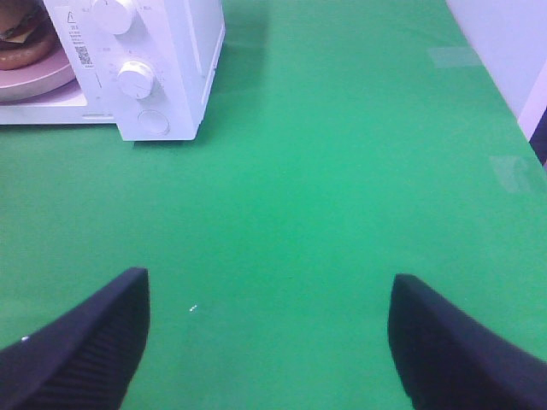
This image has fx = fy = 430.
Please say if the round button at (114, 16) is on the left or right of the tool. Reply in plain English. Left.
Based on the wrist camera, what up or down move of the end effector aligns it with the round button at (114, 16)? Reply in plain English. 7.9 centimetres up.
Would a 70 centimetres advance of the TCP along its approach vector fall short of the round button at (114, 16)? No
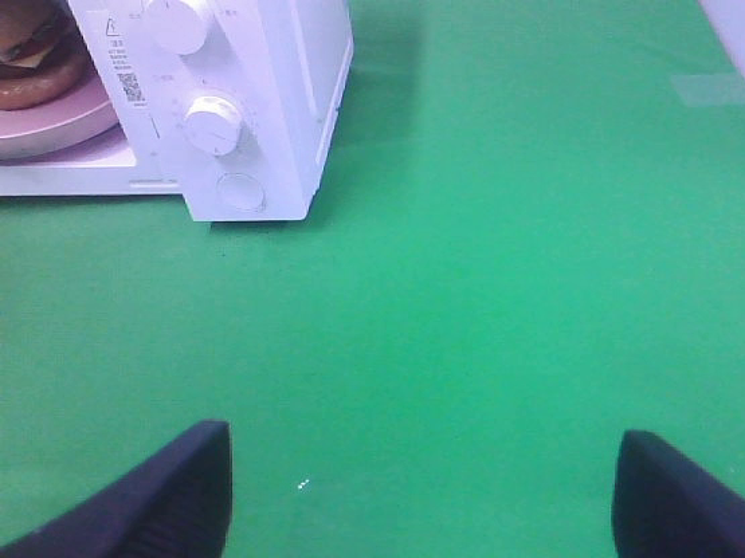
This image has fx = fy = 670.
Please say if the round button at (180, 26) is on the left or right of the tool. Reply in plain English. Left.
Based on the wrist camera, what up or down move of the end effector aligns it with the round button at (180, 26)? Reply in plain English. 7.9 centimetres up.
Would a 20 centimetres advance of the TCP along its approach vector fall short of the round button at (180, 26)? Yes
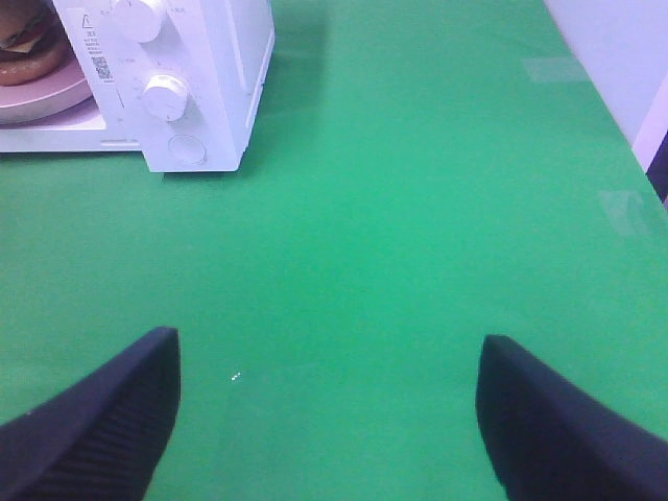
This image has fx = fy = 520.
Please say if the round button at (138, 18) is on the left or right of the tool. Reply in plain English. Left.
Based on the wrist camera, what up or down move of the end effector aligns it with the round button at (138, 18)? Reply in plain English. 8.1 centimetres up.
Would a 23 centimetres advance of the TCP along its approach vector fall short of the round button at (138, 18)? Yes
